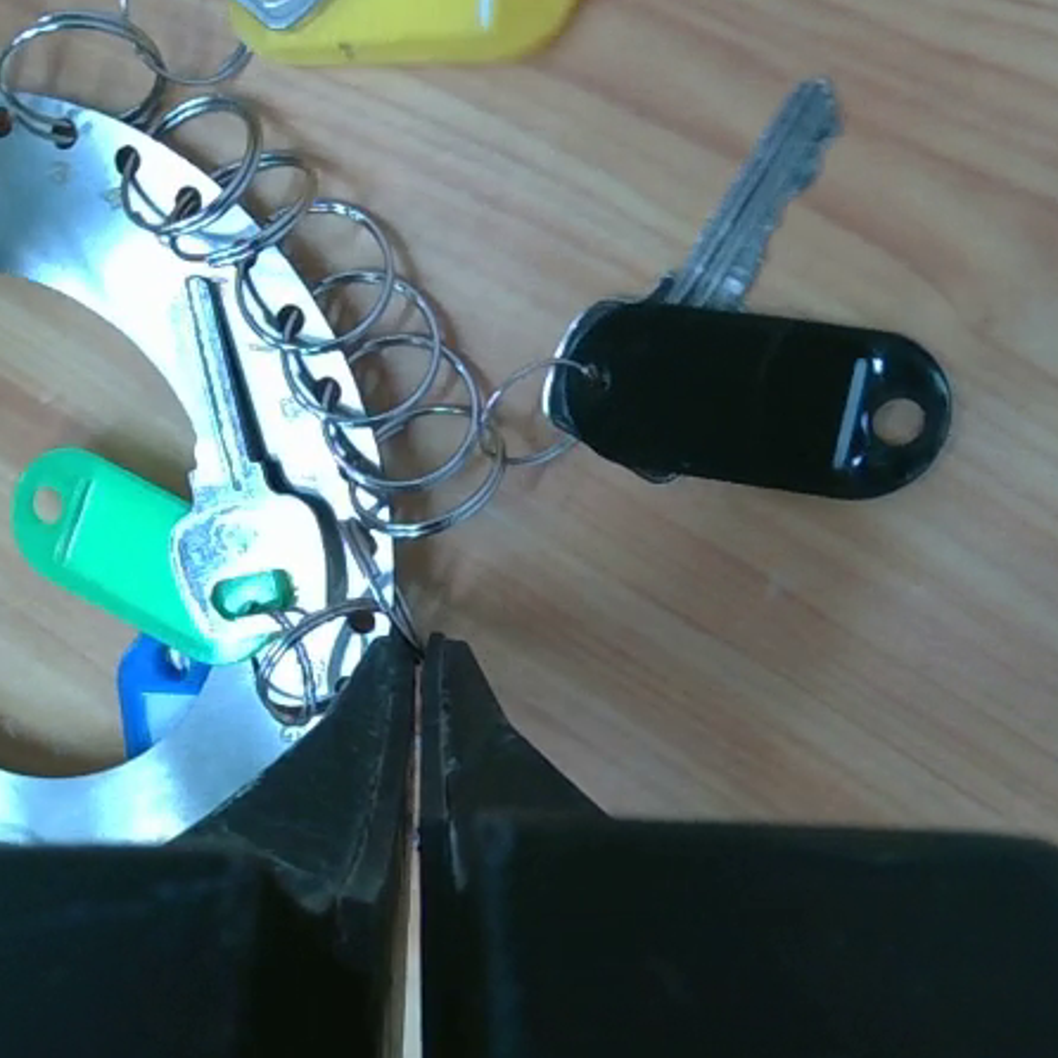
From the viewpoint of someone looking back toward the camera, is the yellow-tagged key at pixel x=466, y=27 left of the thin key at pixel x=717, y=273?

No

Is it wrong to say the yellow-tagged key at pixel x=466, y=27 isn't to the right of the thin key at pixel x=717, y=273?

No

Which way should the camera pan to push the black tag at pixel x=724, y=394 further from the centre of the view, left or right?

Left

